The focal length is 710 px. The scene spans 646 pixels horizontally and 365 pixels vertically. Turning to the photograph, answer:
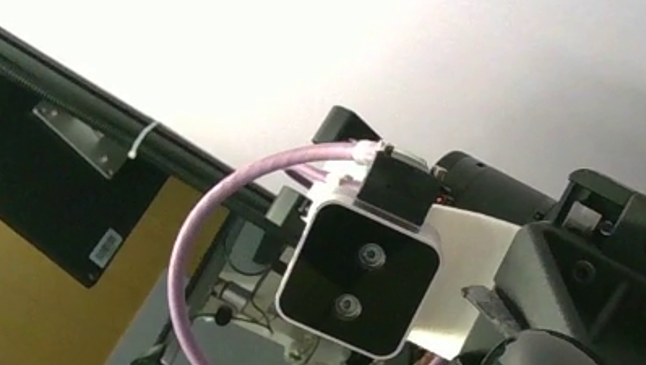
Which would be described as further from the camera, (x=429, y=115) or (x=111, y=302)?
(x=111, y=302)

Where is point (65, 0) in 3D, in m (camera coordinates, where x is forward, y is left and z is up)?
(0.732, 0.242, 0.171)

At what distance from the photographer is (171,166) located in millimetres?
777

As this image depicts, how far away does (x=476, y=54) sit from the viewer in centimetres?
67.4

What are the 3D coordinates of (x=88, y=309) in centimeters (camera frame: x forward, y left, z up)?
(387.5, 123.4, -68.3)

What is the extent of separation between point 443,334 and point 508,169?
53.8 cm

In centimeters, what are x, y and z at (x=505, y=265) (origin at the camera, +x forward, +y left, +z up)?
(18.5, -5.0, -2.2)

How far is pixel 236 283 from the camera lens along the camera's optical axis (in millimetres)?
986

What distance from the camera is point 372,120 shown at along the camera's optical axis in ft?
2.388

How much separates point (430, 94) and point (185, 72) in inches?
9.72

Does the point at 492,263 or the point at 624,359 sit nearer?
the point at 624,359

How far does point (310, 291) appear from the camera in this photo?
0.696ft

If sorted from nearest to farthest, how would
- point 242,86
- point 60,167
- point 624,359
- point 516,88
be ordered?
point 624,359
point 516,88
point 242,86
point 60,167

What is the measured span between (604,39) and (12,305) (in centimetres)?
367.7

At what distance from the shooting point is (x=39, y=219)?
0.817 metres

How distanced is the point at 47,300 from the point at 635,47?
3.694 m

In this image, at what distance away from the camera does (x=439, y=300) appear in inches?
8.30

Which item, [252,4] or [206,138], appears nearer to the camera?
[252,4]

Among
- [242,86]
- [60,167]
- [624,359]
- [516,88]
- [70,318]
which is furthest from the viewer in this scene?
[70,318]

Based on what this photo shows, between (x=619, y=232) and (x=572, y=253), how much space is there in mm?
16

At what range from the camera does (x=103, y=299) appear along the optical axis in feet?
12.923

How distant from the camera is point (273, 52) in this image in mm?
715

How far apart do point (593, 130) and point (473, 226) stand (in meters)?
0.522
